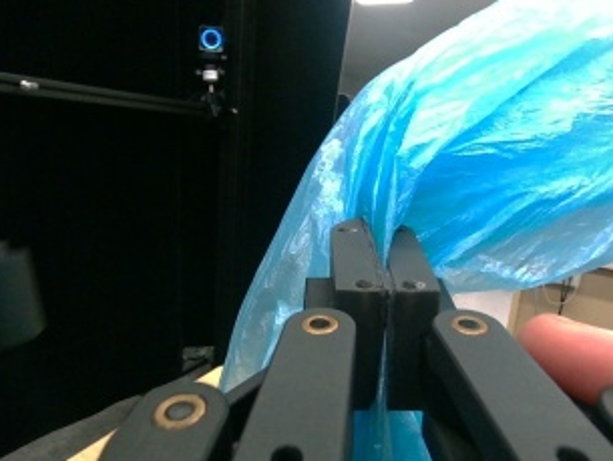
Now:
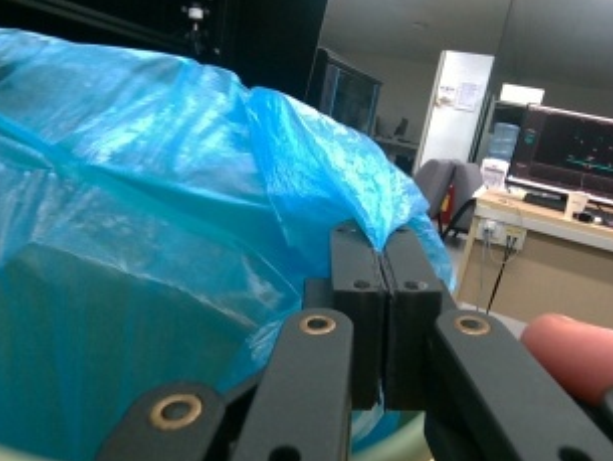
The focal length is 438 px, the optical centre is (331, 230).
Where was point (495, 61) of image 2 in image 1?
hidden
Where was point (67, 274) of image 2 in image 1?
out of view
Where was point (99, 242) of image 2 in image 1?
out of view
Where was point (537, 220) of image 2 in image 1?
hidden
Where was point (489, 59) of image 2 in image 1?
hidden
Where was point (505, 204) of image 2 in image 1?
hidden
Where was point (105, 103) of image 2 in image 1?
out of view
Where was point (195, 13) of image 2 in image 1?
[210, 74]
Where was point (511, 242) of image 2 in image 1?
[567, 280]
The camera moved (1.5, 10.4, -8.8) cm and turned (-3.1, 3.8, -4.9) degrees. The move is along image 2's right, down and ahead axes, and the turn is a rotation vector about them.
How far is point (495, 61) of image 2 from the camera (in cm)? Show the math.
In image 1: hidden, so can't triangulate
Depth ≈ 461.2 cm
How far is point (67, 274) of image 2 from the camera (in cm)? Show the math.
In image 1: out of view, so can't triangulate
Depth ≈ 11.6 cm
